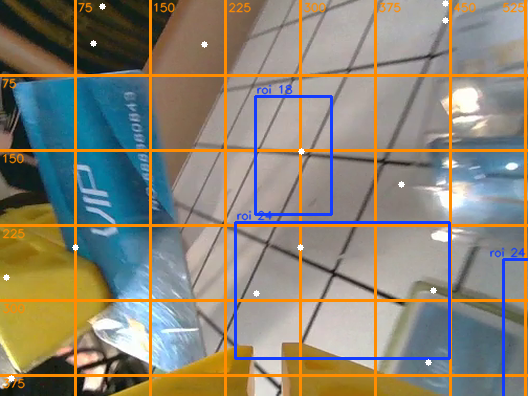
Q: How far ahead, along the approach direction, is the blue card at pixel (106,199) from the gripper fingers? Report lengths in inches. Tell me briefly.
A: Still 1.1 inches.
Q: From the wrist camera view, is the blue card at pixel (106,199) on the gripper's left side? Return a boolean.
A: true
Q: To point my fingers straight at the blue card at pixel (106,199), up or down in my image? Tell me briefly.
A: Needs to go up.
